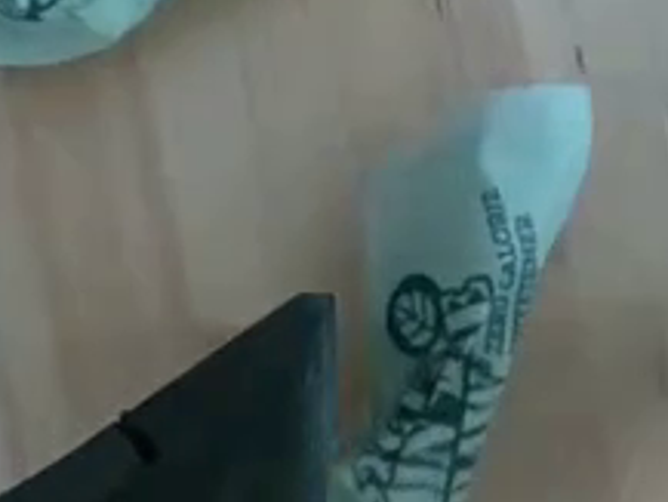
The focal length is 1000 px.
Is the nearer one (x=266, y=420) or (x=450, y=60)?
(x=266, y=420)

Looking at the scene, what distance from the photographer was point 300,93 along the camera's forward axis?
0.381 ft

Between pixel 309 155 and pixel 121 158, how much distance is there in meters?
0.022

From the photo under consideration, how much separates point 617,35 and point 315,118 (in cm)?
3.6

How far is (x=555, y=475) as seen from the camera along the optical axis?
114mm

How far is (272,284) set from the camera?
0.118 meters

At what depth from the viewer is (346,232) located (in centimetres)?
11.6

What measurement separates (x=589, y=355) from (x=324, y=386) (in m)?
0.032

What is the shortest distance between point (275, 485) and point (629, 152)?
0.055 m

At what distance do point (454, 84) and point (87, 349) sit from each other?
53 millimetres

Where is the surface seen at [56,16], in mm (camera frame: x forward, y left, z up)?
(112, 30, 26)

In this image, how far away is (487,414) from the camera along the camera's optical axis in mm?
107

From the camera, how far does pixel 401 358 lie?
10.9 centimetres

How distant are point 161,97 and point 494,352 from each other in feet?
0.160

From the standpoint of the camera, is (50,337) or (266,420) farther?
(50,337)

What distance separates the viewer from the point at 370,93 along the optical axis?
0.376 feet

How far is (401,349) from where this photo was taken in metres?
0.109

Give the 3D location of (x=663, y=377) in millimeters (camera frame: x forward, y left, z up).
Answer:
(111, -37, -14)

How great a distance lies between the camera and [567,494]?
0.373 ft

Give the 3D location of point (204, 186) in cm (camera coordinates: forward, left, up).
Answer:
(11.9, 1.5, 0.8)

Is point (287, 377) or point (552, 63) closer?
point (287, 377)
